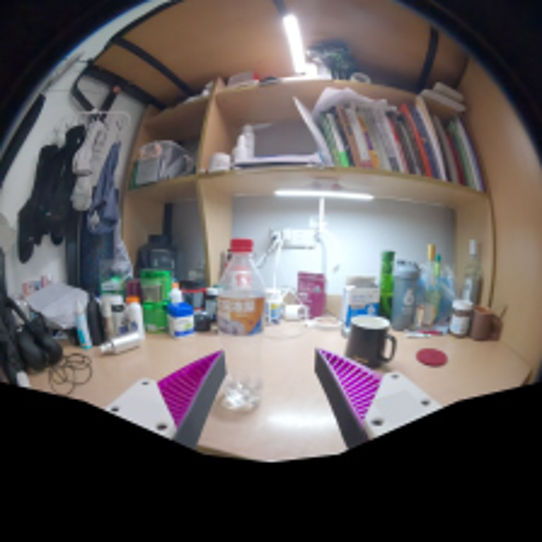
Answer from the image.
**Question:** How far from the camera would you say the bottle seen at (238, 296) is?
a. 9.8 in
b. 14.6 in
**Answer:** a

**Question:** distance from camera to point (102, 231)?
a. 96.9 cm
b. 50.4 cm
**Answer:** b

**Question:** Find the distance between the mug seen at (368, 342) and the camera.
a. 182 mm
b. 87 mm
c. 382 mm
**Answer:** c

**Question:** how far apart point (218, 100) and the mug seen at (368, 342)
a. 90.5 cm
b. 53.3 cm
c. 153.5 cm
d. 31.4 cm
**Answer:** a

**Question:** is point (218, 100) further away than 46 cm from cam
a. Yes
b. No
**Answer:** a

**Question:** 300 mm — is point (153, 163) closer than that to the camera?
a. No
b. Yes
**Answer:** a

